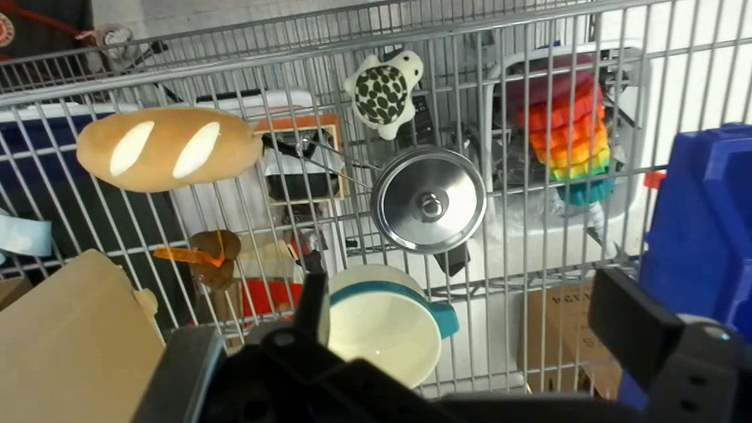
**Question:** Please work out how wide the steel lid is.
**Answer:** Just about 9.5 cm.

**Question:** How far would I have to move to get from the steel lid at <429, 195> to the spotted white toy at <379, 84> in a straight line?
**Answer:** Estimated: 9.9 cm.

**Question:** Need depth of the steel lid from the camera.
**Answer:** About 40.8 cm.

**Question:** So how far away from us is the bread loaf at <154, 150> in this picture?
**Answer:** The bread loaf at <154, 150> sits about 35.6 cm away.

